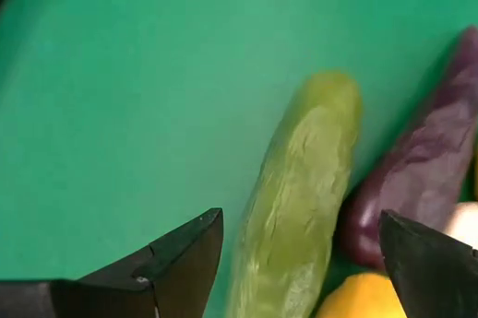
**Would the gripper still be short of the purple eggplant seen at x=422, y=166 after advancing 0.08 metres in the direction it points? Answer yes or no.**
no

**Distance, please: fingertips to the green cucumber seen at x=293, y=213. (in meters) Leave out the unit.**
0.014

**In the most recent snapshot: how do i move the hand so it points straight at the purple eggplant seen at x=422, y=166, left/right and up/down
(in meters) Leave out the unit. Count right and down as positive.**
+0.057, -0.009

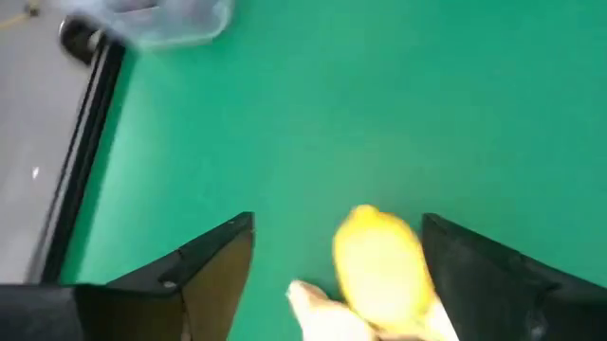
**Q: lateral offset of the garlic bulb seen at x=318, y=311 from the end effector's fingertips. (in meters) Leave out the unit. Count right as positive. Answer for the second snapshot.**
-0.003

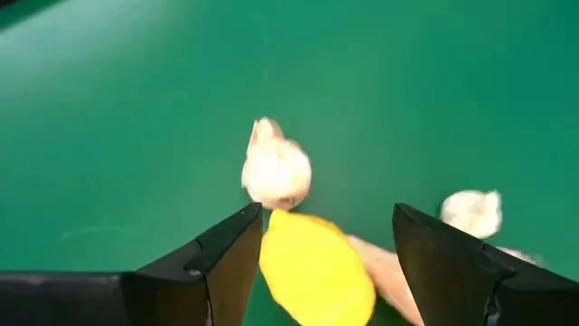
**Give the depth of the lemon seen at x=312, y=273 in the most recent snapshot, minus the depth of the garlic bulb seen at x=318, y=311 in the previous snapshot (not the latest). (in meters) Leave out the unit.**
-0.049

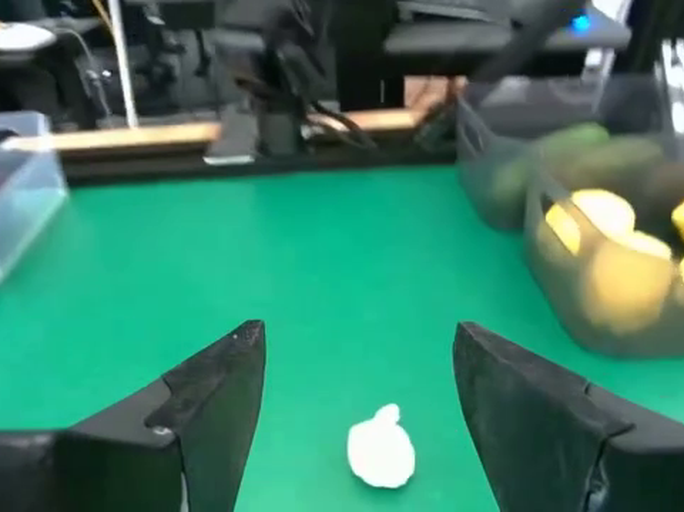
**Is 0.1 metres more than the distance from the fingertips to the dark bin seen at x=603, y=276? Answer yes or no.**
no

